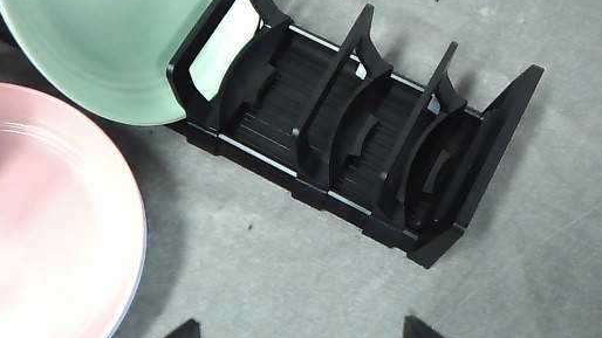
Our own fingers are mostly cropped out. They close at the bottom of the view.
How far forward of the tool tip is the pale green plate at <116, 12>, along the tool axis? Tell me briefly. It's 239 mm.
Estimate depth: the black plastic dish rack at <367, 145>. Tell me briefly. Looks like 336 mm.
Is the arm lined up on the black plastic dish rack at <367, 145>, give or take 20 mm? No.
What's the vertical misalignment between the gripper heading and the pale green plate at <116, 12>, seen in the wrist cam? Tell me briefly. Roughly 67 mm up.
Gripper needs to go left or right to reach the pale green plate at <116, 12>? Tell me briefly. I'm going with left.
